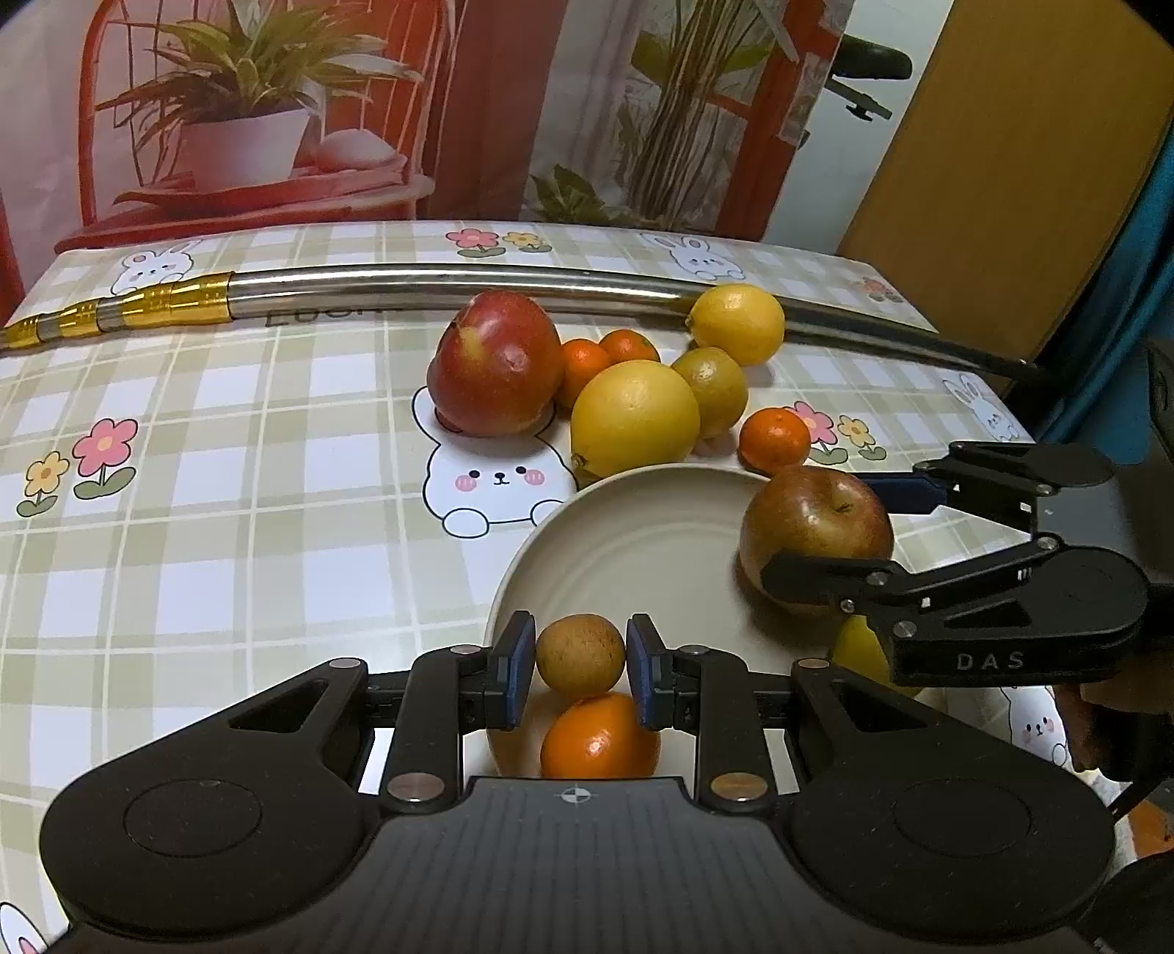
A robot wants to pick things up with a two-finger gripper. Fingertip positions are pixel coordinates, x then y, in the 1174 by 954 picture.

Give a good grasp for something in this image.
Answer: [[409, 364], [584, 390]]

